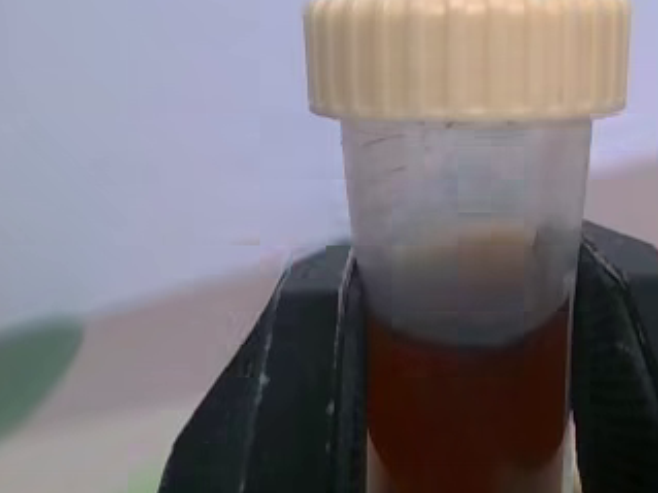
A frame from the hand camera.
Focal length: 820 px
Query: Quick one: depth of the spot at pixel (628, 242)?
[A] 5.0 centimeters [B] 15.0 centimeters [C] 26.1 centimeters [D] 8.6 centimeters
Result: D
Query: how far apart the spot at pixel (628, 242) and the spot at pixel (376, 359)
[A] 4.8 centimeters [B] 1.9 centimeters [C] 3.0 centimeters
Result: C
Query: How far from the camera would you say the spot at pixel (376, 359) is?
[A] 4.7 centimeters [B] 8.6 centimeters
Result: B
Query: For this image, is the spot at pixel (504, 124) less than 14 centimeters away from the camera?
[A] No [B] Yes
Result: B
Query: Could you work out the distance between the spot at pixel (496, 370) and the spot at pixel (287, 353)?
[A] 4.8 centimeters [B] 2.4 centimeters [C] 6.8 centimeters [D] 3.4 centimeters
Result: B
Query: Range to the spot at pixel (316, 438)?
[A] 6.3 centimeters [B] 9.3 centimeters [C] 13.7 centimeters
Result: A
